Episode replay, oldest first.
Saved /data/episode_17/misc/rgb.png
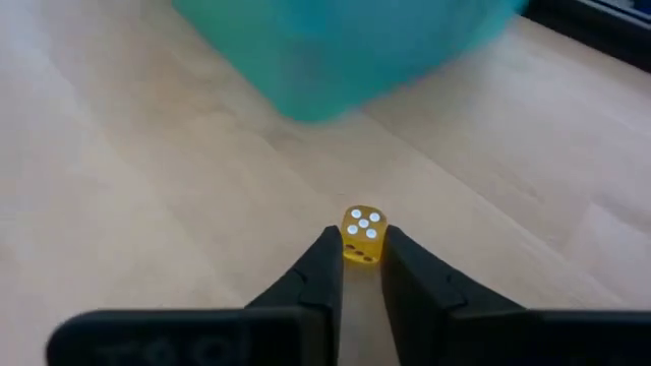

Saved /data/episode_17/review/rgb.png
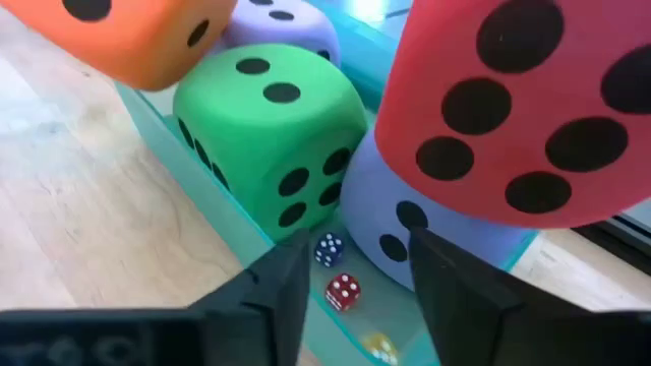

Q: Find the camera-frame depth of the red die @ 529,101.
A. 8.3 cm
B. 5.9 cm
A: A.
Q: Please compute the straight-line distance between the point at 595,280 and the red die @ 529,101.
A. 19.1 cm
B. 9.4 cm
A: A.
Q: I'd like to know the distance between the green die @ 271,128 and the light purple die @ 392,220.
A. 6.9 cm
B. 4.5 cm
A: A.
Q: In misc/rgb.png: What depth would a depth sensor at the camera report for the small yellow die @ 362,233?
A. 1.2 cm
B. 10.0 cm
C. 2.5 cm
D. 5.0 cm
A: B.
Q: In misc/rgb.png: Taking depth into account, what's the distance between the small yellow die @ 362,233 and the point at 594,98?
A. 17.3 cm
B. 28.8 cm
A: A.
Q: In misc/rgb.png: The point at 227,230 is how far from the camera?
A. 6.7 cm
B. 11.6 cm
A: B.
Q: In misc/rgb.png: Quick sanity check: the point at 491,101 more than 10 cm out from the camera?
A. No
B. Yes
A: B.
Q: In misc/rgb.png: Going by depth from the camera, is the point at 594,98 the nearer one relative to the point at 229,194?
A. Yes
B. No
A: B.
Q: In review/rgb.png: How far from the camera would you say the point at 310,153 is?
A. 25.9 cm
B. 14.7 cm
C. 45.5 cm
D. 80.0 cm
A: B.
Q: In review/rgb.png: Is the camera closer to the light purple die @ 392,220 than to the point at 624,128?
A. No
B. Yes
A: A.
